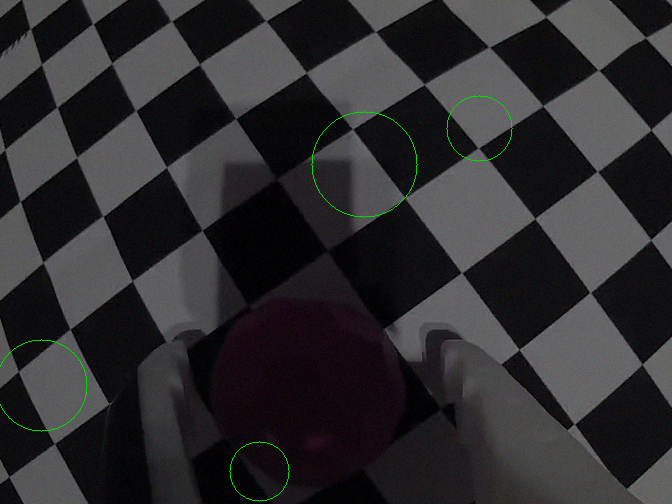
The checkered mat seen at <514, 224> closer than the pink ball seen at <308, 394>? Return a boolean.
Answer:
false
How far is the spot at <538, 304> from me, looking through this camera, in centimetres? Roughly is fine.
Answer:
Judging by eye, the spot at <538, 304> is 12 cm from the camera.
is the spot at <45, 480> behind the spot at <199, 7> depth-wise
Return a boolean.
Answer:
false
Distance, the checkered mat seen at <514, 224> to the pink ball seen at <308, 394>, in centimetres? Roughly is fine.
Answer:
The straight-line distance between the checkered mat seen at <514, 224> and the pink ball seen at <308, 394> is 6 cm.
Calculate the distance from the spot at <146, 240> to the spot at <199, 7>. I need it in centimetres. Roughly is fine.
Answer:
The segment joining the spot at <146, 240> and the spot at <199, 7> has a length of 7 cm.
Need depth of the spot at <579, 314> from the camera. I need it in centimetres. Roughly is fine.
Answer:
Relative to the camera, the spot at <579, 314> sits at a depth of 12 cm.
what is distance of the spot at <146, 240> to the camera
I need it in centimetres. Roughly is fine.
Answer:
Looking through the camera, the spot at <146, 240> is about 14 cm away.
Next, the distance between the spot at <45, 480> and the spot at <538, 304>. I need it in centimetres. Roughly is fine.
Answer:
Taking depth into account, the spot at <45, 480> and the spot at <538, 304> are 12 cm apart.
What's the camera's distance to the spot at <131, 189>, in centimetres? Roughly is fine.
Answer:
The scene depth at the spot at <131, 189> is 14 cm.
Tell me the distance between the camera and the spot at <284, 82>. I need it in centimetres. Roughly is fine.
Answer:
Seen from the camera, the spot at <284, 82> lies at a depth of 14 cm.
